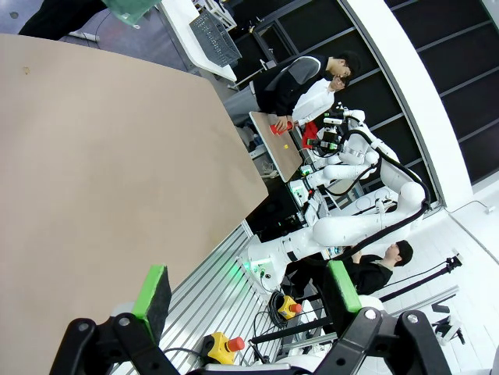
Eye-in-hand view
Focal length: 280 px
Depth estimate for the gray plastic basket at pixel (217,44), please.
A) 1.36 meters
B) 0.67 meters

A

